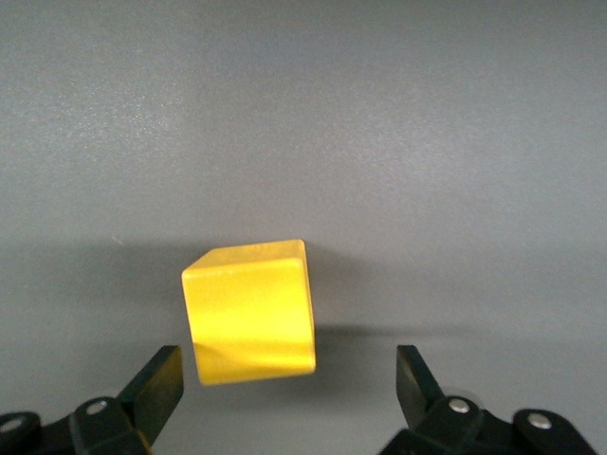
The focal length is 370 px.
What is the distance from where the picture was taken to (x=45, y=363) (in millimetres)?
201

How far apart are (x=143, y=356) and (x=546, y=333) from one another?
0.744 feet

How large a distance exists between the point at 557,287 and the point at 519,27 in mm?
142

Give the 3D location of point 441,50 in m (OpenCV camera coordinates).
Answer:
(0.070, -0.093, 0.189)

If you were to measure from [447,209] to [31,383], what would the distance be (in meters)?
0.248

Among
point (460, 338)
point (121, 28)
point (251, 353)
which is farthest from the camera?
point (460, 338)

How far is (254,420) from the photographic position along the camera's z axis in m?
0.208

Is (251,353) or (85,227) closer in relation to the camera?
(251,353)

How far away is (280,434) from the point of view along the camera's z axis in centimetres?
20.9

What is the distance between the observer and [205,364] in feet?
0.459

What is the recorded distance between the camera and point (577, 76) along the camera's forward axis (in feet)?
0.630

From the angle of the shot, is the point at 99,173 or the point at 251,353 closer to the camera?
the point at 251,353

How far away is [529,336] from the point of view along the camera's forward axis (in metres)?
0.206

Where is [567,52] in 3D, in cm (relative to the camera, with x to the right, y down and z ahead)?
(13.7, -9.3, 19.1)

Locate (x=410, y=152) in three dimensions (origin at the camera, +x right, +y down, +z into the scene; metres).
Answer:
(0.055, -0.041, 0.194)

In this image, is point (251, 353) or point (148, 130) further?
point (148, 130)

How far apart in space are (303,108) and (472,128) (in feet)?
0.295

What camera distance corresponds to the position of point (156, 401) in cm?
12.8

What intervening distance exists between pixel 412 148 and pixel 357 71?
49mm

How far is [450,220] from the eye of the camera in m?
0.198

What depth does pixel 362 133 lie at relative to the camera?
19.2 cm

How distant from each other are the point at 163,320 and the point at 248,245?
0.063 metres

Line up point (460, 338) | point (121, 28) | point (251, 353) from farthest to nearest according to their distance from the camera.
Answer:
point (460, 338) > point (121, 28) > point (251, 353)
